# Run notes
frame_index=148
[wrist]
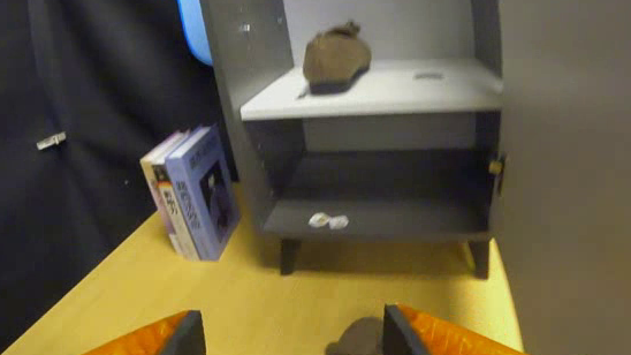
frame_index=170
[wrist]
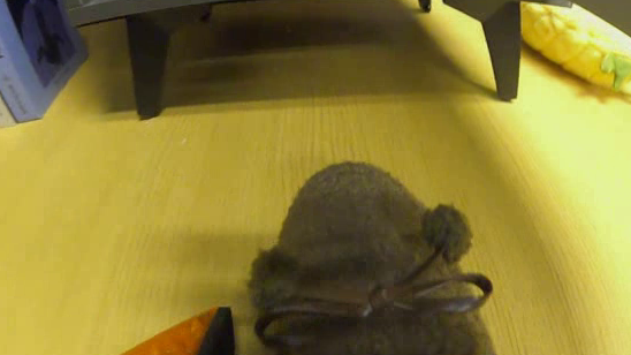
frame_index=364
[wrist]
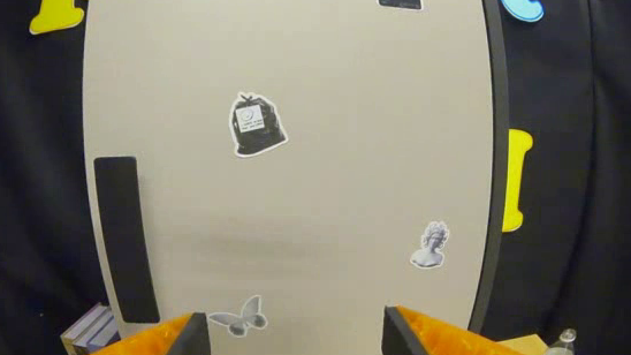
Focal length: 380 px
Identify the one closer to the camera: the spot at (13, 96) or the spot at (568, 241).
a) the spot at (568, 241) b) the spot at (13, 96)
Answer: b) the spot at (13, 96)
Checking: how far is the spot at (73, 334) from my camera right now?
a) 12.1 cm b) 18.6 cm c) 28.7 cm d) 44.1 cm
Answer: d) 44.1 cm
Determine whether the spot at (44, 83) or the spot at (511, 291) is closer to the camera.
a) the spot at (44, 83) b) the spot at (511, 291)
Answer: a) the spot at (44, 83)
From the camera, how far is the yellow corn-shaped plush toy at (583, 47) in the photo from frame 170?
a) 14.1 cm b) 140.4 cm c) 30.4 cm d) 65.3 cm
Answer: c) 30.4 cm
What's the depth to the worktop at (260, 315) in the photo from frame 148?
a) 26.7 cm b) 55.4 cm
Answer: b) 55.4 cm
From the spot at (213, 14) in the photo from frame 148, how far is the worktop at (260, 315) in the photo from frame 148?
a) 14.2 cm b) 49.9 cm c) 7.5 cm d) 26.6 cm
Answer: b) 49.9 cm
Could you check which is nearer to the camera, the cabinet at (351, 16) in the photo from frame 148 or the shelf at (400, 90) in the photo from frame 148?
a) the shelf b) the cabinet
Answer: a) the shelf
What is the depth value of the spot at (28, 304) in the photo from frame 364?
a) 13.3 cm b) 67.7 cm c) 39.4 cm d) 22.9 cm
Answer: b) 67.7 cm
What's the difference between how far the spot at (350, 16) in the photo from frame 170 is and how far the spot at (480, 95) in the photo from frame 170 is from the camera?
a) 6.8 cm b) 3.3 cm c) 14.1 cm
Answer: c) 14.1 cm
